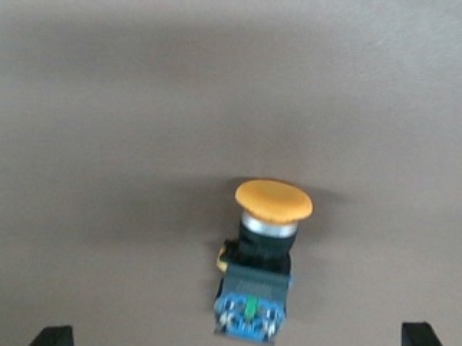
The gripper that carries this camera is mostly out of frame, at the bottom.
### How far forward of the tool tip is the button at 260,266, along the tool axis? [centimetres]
11.0

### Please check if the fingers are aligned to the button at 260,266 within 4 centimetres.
Yes

